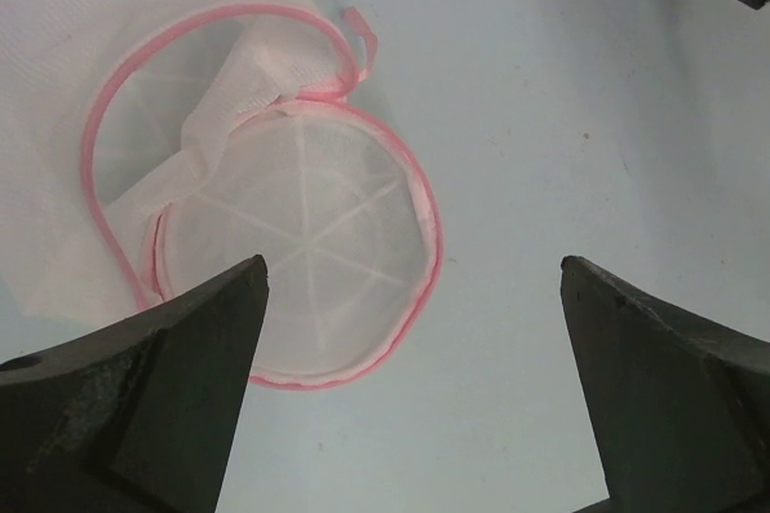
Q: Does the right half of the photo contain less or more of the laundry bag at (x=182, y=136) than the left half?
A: less
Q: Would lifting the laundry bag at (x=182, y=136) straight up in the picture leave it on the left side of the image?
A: yes
